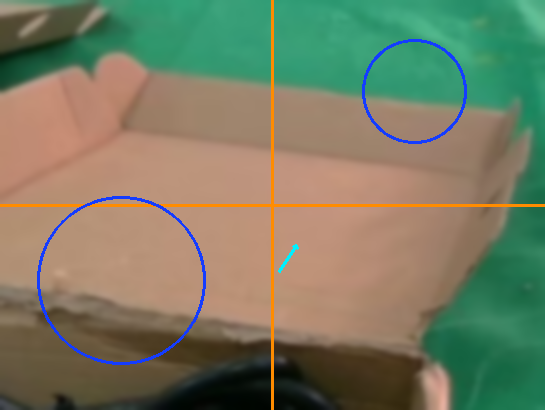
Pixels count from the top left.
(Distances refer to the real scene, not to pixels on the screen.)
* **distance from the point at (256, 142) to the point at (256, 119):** 1.8 cm.
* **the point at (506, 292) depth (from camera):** 32.6 cm.
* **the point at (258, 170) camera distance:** 41.2 cm.
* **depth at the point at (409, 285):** 30.6 cm.
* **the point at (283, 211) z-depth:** 37.1 cm.
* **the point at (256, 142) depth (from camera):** 44.2 cm.
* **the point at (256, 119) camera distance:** 45.3 cm.
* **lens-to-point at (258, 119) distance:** 45.2 cm.
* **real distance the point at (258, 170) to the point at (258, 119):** 5.2 cm.
